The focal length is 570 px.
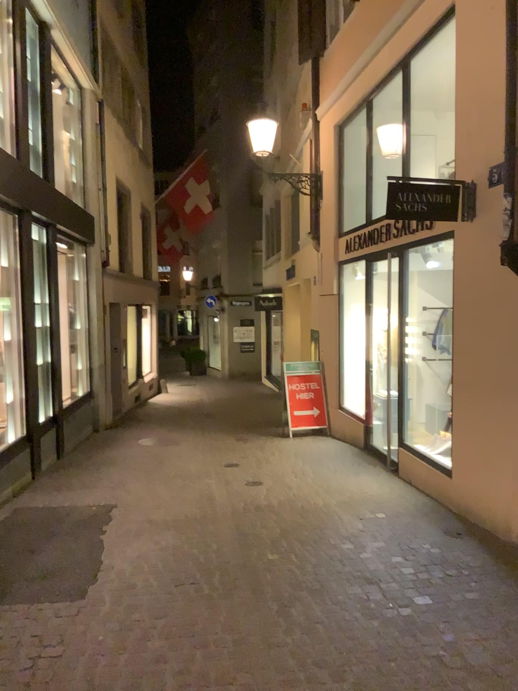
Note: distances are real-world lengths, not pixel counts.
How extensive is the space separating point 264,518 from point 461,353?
7.09 ft

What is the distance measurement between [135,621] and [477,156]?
13.2ft

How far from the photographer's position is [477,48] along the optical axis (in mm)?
4359

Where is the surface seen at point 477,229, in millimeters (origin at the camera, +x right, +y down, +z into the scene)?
(1733, -856, 4527)

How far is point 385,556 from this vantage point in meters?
4.00

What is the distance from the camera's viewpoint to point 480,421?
4613mm

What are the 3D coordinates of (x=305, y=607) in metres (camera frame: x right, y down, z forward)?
(0.27, 1.55, 3.29)

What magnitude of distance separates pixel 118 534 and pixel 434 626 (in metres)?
2.51

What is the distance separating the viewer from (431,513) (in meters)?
4.95

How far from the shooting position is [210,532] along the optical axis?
15.1 feet

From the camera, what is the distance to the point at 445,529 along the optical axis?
180 inches

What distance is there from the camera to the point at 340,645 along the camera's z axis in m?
2.89

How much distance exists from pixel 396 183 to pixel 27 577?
3.88 m

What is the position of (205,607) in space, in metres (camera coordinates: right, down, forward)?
(-0.31, 1.56, 3.33)

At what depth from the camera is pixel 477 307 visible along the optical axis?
4.61 metres

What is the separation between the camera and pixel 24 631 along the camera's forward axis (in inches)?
120
